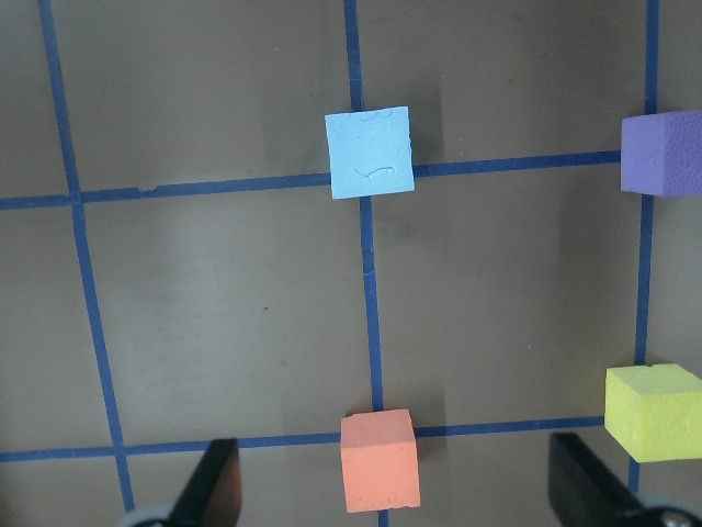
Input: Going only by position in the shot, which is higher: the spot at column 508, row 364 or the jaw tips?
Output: In the shot, the spot at column 508, row 364 appears higher than the jaw tips.
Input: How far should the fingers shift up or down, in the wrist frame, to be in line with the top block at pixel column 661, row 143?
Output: Move 12.0cm up.
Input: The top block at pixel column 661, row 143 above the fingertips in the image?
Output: Yes.
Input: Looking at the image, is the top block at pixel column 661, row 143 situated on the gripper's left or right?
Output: The top block at pixel column 661, row 143? right.
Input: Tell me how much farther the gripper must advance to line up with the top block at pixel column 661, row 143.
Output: That'd be 21.4cm.
